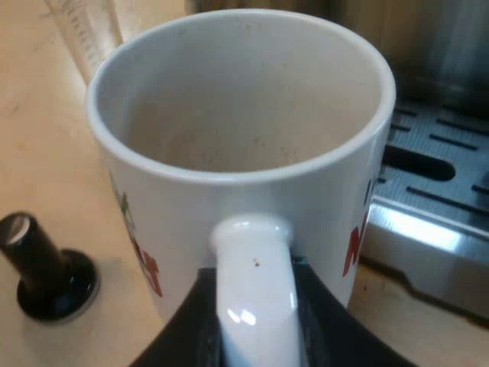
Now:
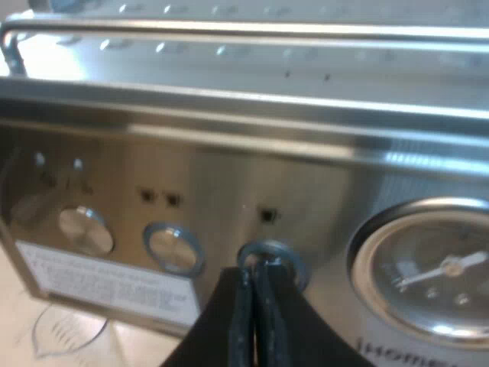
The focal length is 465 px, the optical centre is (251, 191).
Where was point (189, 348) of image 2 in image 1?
on the gripper
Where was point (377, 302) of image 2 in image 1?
out of view
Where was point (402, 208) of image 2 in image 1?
out of view
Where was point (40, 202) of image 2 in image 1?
out of view
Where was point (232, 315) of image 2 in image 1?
on the gripper
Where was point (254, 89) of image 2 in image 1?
out of view
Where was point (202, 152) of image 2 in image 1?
out of view
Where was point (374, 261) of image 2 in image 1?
out of view
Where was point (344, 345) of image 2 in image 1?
on the gripper
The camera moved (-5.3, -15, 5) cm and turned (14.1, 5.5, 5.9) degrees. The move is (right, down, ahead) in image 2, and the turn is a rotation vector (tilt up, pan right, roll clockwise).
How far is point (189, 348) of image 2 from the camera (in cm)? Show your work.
In image 1: it moves with the camera, so can't triangulate
Estimated depth ≈ 7.5 cm
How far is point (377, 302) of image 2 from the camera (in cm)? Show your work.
In image 1: out of view, so can't triangulate
Estimated depth ≈ 11.9 cm
